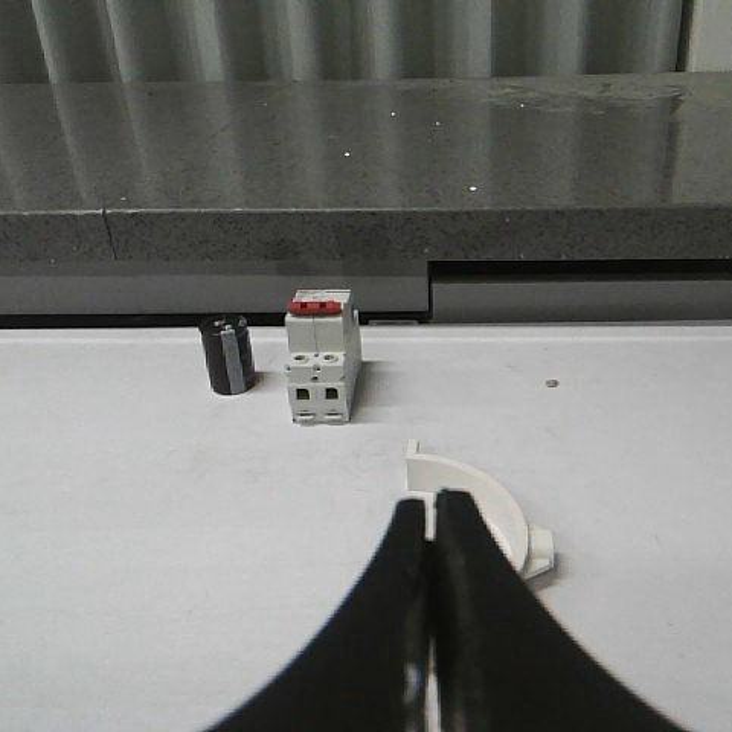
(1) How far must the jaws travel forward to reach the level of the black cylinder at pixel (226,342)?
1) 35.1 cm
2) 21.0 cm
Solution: 1) 35.1 cm
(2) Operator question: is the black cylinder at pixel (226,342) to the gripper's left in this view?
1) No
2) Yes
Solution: 2) Yes
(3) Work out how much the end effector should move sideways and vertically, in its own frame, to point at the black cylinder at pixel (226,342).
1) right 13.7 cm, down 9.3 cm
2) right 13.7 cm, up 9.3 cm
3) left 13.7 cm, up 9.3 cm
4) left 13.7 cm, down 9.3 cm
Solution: 4) left 13.7 cm, down 9.3 cm
